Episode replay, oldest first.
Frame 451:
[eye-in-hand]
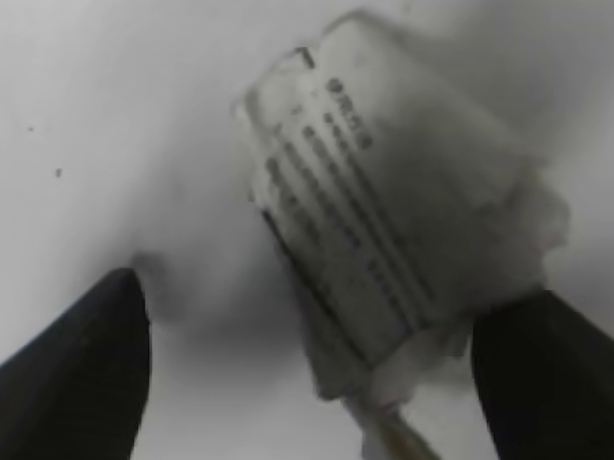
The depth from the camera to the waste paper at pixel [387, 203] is 9.6 cm.
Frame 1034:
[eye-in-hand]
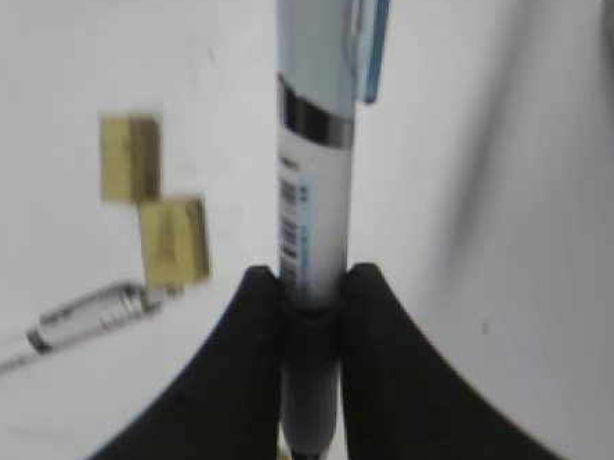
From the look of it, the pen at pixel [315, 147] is 9.4 cm from the camera.
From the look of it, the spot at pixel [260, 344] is 9.2 cm from the camera.
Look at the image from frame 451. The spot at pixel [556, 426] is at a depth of 8.9 cm.
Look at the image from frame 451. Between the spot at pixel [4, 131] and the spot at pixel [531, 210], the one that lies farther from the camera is the spot at pixel [4, 131].
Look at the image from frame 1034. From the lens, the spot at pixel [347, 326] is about 10.1 cm away.
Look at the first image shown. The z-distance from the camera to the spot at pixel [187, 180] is 11.4 cm.
